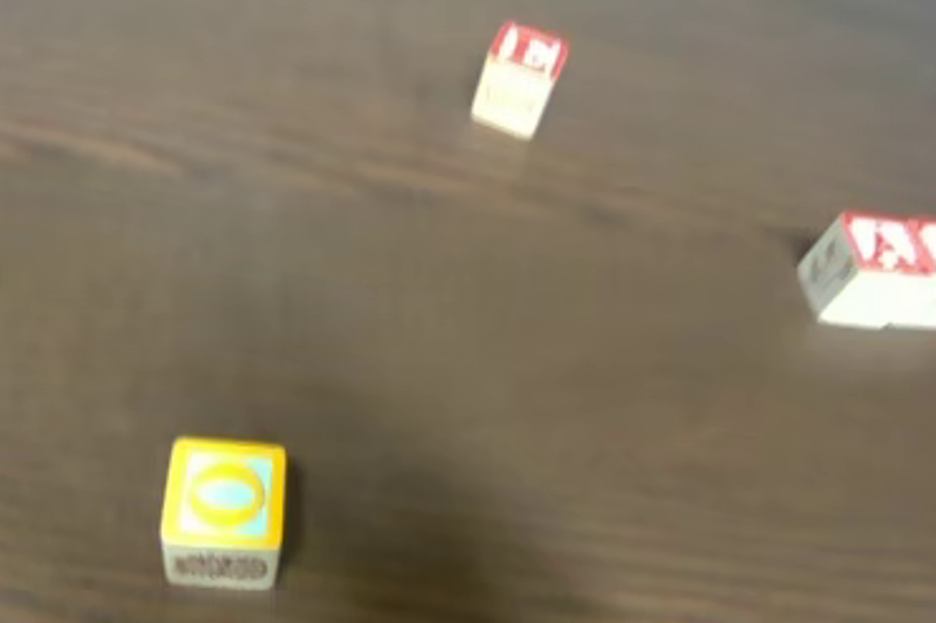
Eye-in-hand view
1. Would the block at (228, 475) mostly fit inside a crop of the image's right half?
No
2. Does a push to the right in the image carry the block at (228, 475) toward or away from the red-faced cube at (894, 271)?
Toward
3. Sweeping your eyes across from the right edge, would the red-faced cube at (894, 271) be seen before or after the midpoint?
Before
